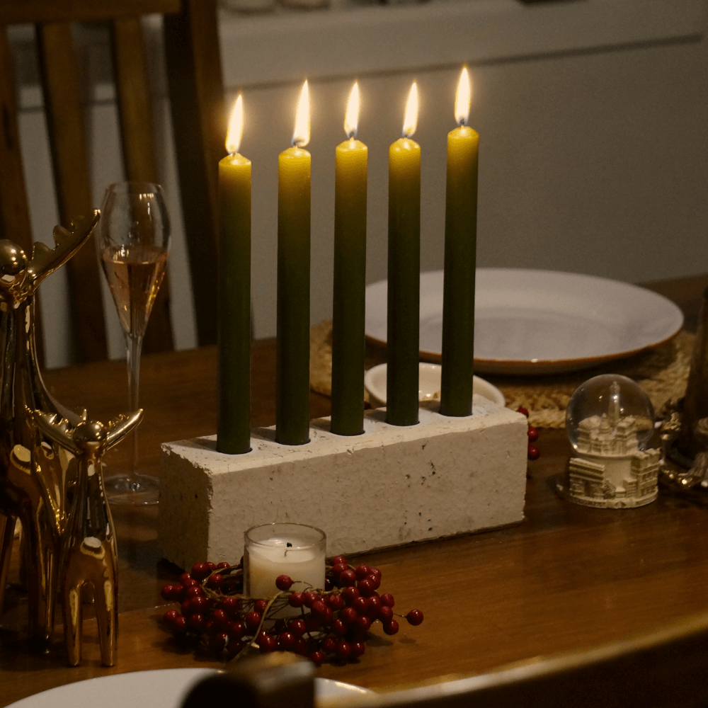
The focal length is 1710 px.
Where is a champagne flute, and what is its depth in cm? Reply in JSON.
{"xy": [133, 298], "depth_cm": 126.0}
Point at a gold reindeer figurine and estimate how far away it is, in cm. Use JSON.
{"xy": [89, 531], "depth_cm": 95.8}
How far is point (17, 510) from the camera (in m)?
1.004
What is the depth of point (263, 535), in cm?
102.8
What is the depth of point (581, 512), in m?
1.198
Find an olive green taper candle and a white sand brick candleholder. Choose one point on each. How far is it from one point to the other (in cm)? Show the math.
Olive green taper candle: at (292, 285), depth ~ 109.7 cm
White sand brick candleholder: at (348, 483), depth ~ 111.7 cm
Gap across the image ~ 13.3 cm
Depth gap = 111.7 - 109.7 = 2.0 cm
Straight-line distance = sqrt(gap across the image**2 + depth gap**2) = sqrt(13.3**2 + 2.0**2) = 13.4 cm
